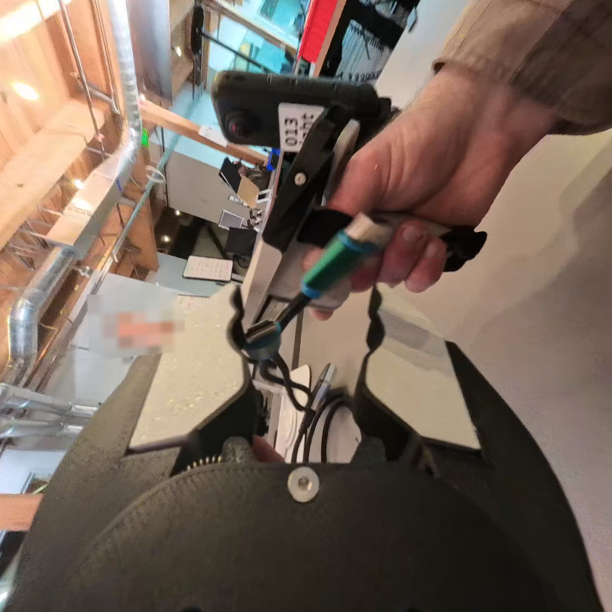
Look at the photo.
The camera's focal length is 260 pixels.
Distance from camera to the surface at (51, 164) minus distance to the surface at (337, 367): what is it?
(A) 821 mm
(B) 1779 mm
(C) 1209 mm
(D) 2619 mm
(D) 2619 mm
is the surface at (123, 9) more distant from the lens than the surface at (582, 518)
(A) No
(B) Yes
(B) Yes
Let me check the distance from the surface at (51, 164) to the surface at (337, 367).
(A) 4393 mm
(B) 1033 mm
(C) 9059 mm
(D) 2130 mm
(A) 4393 mm
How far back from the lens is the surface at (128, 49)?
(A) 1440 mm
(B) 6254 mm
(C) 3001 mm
(C) 3001 mm
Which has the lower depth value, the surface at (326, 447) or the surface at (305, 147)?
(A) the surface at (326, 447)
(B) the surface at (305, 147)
(B) the surface at (305, 147)
